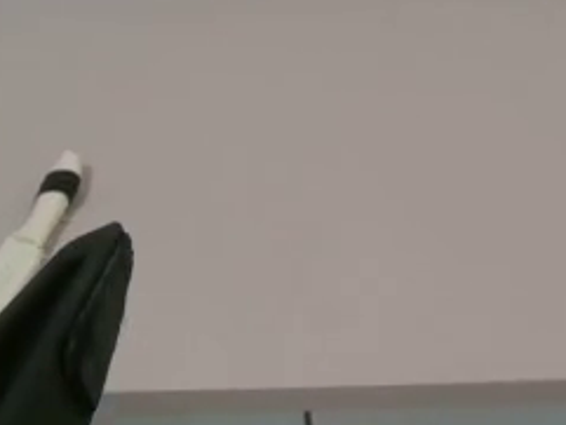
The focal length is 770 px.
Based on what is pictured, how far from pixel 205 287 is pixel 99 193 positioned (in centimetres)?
11.6

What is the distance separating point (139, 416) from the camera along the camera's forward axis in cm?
40.1

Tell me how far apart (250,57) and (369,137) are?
0.15 metres

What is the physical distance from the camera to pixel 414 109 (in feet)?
1.86

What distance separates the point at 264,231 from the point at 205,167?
7.9cm

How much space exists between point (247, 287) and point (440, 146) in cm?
18.1

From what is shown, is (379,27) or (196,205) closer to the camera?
(196,205)

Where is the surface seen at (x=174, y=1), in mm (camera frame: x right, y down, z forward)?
(-96, -192, 737)

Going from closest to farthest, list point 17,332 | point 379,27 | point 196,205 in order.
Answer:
point 17,332 < point 196,205 < point 379,27

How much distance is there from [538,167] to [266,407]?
250 mm

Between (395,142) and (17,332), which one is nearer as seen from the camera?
(17,332)

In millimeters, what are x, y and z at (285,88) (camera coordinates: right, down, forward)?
(3, -94, 600)

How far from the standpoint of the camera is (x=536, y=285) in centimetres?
41.5

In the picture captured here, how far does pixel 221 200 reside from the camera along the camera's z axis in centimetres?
49.5

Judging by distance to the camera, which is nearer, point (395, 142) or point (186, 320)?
point (186, 320)

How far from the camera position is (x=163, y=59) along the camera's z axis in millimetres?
648

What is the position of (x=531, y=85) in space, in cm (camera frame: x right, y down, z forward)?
(19.3, -9.8, 58.7)

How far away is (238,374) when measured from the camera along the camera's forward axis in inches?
15.13

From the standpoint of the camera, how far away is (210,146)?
54.4 centimetres

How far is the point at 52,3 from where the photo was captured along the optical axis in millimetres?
754

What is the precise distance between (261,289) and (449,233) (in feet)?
0.39

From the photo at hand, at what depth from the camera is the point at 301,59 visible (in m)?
0.63

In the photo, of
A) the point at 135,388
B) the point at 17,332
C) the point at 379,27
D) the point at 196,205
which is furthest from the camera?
the point at 379,27
